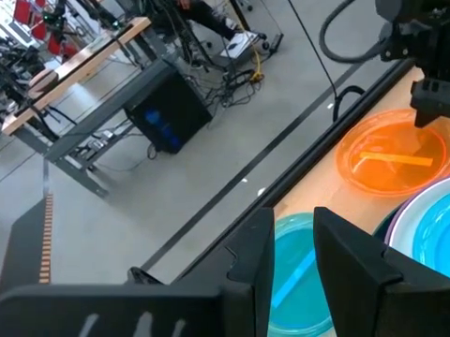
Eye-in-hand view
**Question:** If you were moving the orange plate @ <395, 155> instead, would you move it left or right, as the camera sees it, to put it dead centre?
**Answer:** left

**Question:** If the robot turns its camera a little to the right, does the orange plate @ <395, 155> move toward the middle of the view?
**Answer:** yes

